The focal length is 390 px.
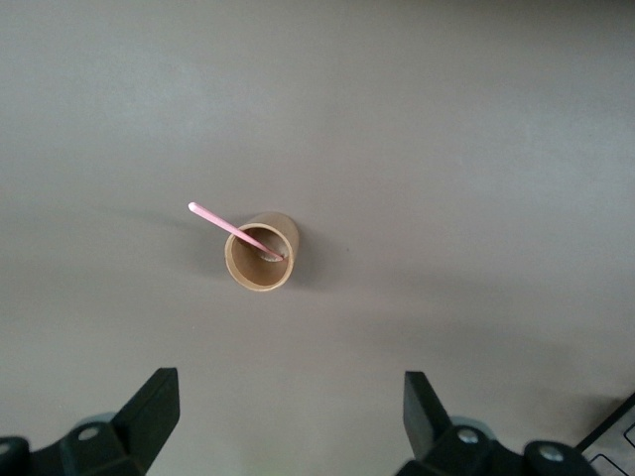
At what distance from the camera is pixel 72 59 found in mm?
526

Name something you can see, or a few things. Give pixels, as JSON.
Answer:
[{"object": "tan cylindrical holder", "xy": [260, 253]}, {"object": "chopstick", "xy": [233, 228]}]

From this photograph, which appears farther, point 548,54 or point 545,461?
point 548,54

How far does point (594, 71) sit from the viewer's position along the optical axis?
52.4 cm

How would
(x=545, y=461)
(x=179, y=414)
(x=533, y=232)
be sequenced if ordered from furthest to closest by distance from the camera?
1. (x=533, y=232)
2. (x=179, y=414)
3. (x=545, y=461)

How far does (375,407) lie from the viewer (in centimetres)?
62.3

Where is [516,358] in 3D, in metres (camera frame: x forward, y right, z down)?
(0.605, 0.312, 0.189)

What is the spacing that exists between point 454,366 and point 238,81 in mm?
539

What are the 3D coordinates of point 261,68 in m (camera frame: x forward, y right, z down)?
(0.527, -0.081, -0.235)

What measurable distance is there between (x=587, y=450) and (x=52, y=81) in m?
1.00

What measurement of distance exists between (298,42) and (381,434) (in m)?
0.62

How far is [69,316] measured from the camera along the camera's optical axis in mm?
597

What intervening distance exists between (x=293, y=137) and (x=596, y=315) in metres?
0.54

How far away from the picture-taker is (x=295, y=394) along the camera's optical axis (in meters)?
0.62

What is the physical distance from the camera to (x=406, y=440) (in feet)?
2.08

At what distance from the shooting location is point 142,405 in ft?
0.39

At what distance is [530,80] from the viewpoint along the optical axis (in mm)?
527

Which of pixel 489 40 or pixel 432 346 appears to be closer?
pixel 489 40
